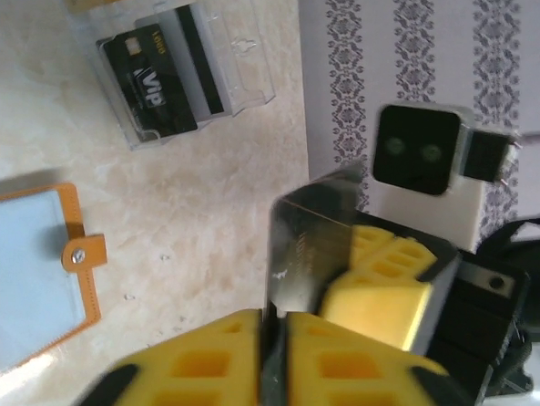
The approach-axis offset between the TCP and the credit card at x=305, y=240 is 1 cm.
Straight-line range from the fingertips to the card holder at x=85, y=249: 19 cm.
The planar move that aligns the end effector with the credit card at x=305, y=240 is 1 cm right and 2 cm up.
